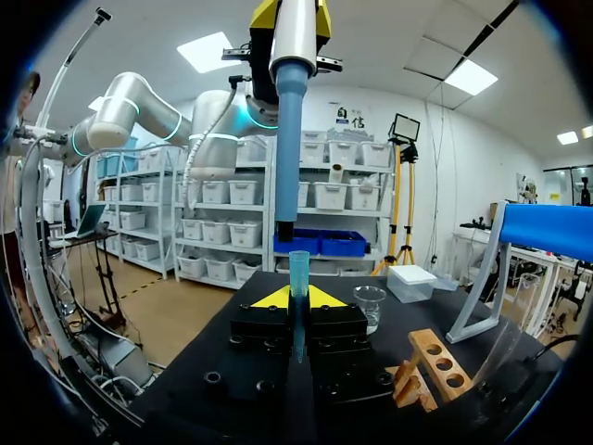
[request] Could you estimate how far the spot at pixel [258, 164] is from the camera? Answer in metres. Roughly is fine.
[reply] 1.8 m
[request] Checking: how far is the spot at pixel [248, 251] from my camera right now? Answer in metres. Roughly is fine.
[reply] 1.9 m
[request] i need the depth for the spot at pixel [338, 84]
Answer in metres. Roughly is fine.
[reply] 2.2 m
